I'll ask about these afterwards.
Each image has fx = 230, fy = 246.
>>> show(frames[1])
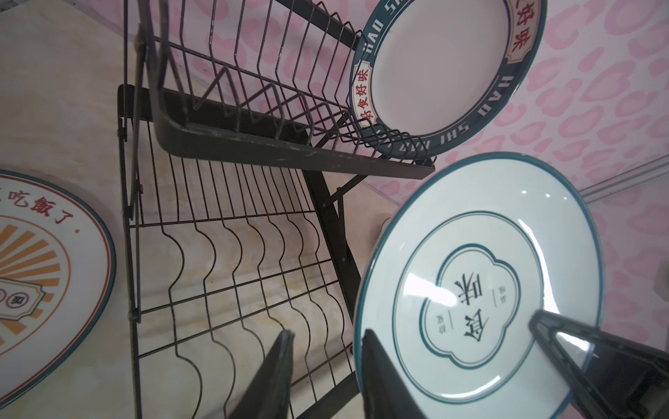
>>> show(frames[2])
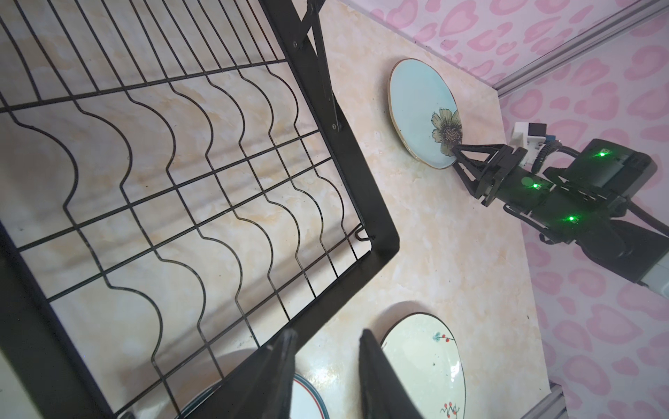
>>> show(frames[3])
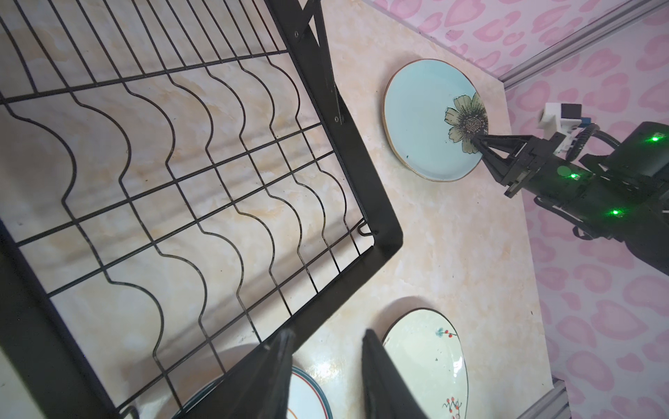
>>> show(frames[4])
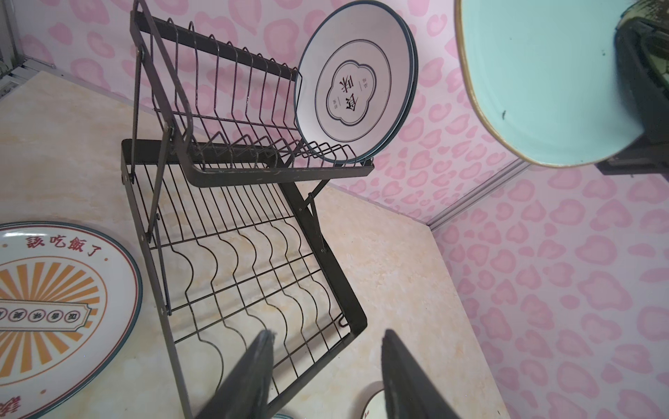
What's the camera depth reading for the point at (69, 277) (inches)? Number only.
11.3
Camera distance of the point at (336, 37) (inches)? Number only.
13.8
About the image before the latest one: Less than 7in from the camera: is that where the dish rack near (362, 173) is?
No
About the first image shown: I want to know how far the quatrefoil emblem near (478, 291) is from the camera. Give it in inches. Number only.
6.4
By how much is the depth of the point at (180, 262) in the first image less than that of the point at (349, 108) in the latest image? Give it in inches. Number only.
2.4
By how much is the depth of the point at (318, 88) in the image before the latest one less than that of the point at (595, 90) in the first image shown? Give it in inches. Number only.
7.1
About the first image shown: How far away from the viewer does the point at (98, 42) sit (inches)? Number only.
14.1
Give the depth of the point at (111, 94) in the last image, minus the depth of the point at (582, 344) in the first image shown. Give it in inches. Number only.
11.1
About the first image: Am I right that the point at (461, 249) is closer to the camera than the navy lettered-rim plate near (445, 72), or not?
Yes
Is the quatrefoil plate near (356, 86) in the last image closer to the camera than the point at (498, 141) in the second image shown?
Yes
